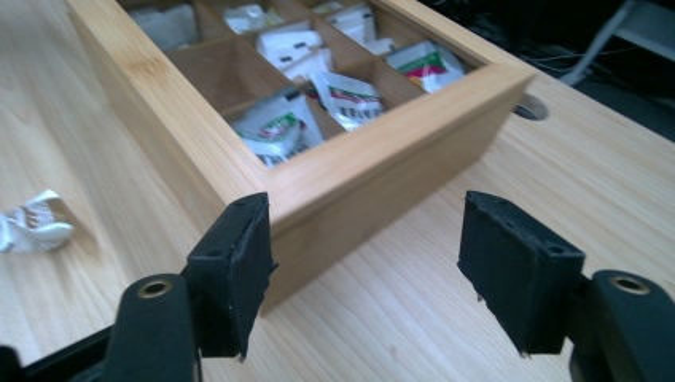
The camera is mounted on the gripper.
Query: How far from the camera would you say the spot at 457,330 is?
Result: ~20.6 centimetres
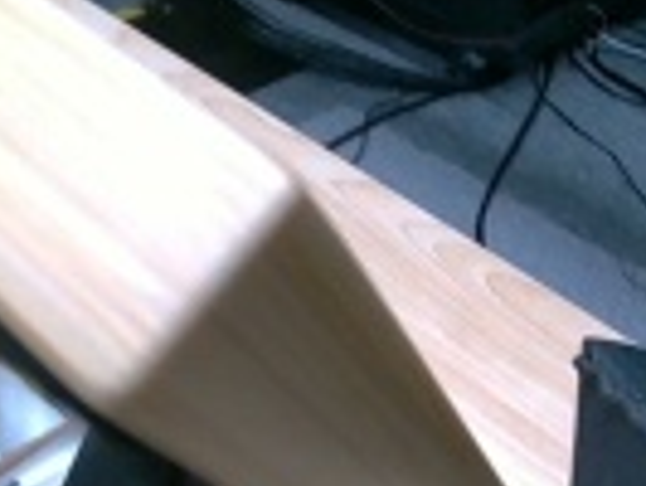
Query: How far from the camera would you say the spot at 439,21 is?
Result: ~175.3 centimetres
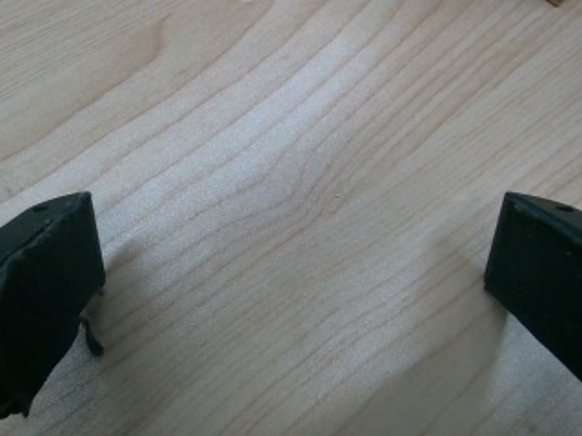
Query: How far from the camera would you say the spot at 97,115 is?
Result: ~10.9 centimetres
